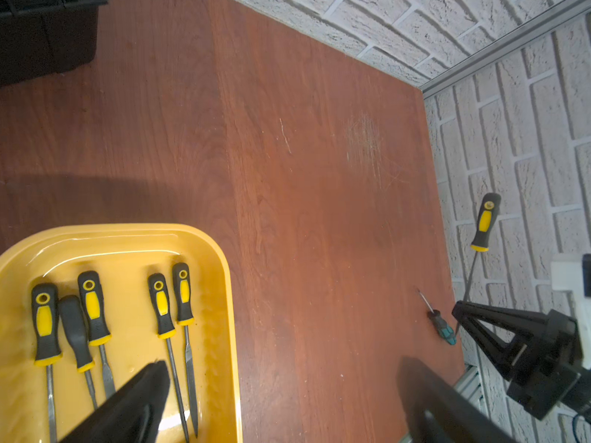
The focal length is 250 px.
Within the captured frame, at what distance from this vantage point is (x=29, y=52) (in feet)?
0.642

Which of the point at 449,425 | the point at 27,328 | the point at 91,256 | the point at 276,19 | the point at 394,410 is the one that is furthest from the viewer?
the point at 394,410

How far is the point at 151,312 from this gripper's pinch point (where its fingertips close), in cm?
21.7

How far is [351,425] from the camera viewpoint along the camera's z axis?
1.289ft

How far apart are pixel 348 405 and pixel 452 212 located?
55.5 centimetres

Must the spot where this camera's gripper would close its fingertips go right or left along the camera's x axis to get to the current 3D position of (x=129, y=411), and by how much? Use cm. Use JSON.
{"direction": "left", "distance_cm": 4.4}

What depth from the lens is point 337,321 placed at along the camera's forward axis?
40.3cm

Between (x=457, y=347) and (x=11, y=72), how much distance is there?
2.902 feet

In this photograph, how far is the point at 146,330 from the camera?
246mm

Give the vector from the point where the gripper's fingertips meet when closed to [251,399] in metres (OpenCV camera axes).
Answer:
(-0.051, 0.156, 0.209)

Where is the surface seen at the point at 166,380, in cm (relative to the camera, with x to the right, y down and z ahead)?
(-4.9, 5.6, 9.0)

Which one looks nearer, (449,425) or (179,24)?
(449,425)

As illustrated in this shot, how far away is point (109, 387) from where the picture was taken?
219 millimetres

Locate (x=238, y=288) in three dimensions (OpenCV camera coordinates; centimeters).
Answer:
(-7.3, 8.0, 31.2)

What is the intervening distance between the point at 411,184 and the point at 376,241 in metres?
0.206

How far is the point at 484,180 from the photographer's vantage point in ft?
2.124

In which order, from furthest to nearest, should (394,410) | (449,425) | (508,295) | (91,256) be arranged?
1. (508,295)
2. (394,410)
3. (91,256)
4. (449,425)

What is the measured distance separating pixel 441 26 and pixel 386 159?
0.266 metres

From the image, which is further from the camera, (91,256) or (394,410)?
(394,410)

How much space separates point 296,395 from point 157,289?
237 millimetres

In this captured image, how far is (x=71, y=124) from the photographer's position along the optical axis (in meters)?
0.233

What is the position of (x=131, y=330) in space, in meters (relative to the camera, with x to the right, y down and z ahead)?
(-0.163, 0.101, 0.238)

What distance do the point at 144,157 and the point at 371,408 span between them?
0.495 metres

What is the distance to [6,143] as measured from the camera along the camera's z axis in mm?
205

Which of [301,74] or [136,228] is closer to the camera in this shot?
[136,228]

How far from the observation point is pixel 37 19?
0.176 metres

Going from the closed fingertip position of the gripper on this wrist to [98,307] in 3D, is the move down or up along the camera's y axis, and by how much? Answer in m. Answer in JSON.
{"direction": "down", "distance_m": 0.020}
